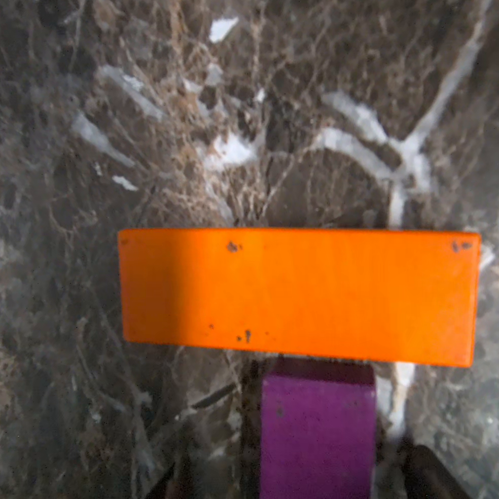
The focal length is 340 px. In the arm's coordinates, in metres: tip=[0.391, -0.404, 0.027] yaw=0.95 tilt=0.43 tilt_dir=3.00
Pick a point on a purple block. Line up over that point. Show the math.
Purple block: at (316, 396)
Going straight down, the gripper lands at: (300, 461)
Error right in the picture ≈ 0.006 m
Error up in the picture ≈ 0.022 m
Picture right, in the arm's axes = (cos(yaw), sin(yaw)) = (cos(0.95), sin(0.95)) = (0.582, 0.813)
Picture up, in the arm's axes = (-sin(yaw), cos(yaw)) = (-0.813, 0.582)
Move = error right × picture right + error up × picture up = 0.006 × (0.582, 0.813) + 0.022 × (-0.813, 0.582) = (-0.014, 0.018) m
New position = tip + move = (0.391, -0.404) + (-0.014, 0.018) = (0.377, -0.386) m
Length of the move = √((-0.014)² + 0.018²) = 0.023 m
Lined up before moving (within 0.02 m)? 0.023 ≥ 0.02, so no
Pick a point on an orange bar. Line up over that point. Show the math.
Orange bar: at (326, 293)
Going straight down, the gripper lands at: (300, 461)
Error right in the picture ≈ 0.009 m
Error up in the picture ≈ 0.046 m
Picture right, in the arm's axes = (cos(yaw), sin(yaw)) = (cos(0.95), sin(0.95)) = (0.582, 0.813)
Picture up, in the arm's axes = (-sin(yaw), cos(yaw)) = (-0.813, 0.582)
Move = error right × picture right + error up × picture up = 0.009 × (0.582, 0.813) + 0.046 × (-0.813, 0.582) = (-0.032, 0.034) m
New position = tip + move = (0.391, -0.404) + (-0.032, 0.034) = (0.359, -0.370) m
Length of the move = √((-0.032)² + 0.034²) = 0.047 m
Lined up before moving (within 0.02 m)? 0.047 ≥ 0.02, so no
